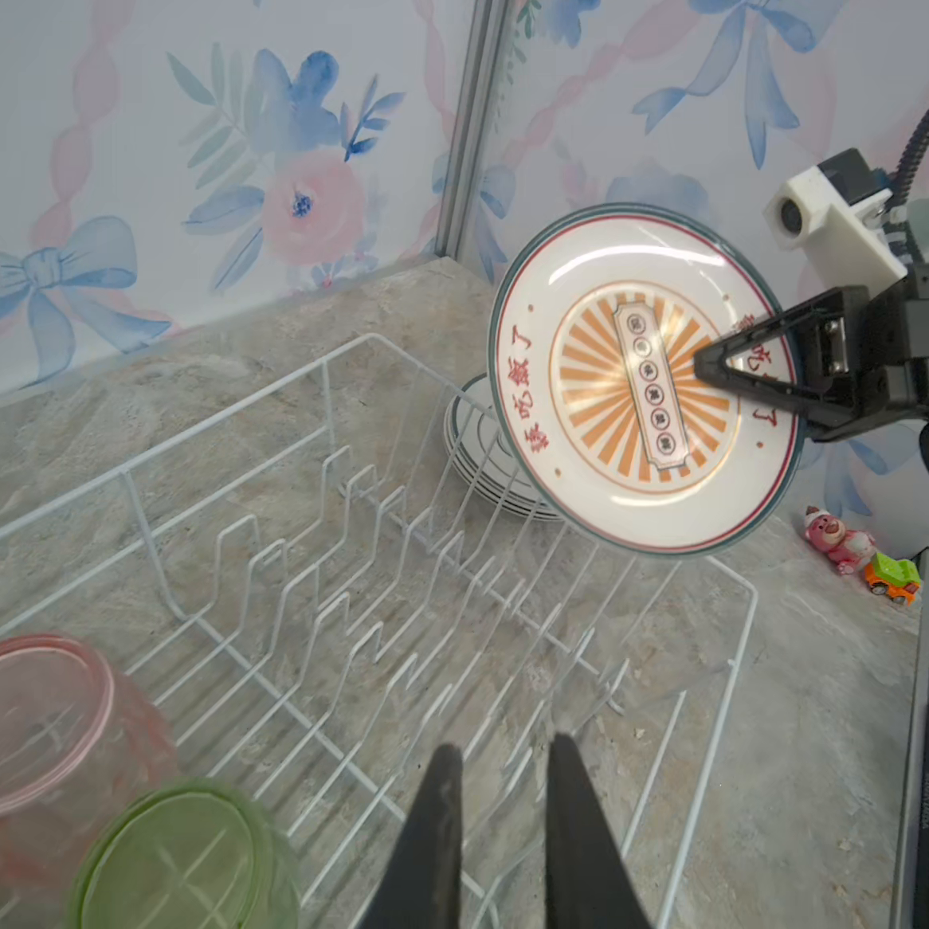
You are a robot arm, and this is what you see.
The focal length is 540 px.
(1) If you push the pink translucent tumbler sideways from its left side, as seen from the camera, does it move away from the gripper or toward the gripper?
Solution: Toward the gripper
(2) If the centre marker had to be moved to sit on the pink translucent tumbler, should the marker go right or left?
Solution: Left
